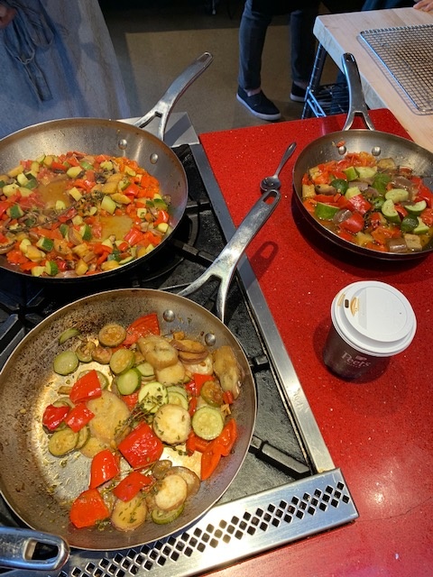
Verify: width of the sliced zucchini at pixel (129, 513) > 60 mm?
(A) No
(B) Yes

A

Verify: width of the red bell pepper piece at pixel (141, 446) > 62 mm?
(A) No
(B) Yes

A

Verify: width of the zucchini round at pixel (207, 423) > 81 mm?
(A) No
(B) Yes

A

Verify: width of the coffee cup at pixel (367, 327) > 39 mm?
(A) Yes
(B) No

A

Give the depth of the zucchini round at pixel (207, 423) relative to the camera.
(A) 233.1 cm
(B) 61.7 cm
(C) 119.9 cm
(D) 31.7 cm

B

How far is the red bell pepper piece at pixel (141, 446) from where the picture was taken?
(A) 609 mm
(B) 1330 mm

A

